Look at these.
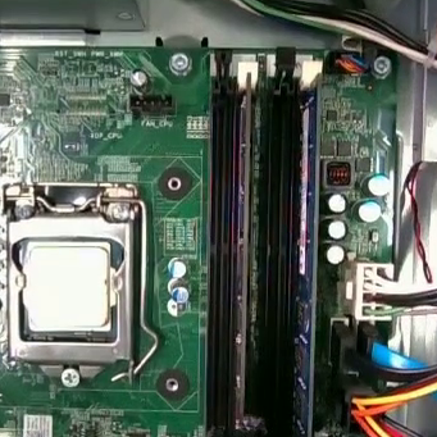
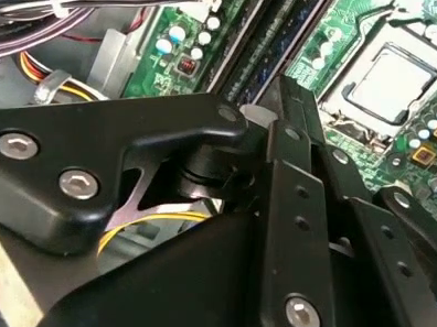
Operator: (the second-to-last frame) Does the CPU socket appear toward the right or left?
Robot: left
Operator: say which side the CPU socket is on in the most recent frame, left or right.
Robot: right
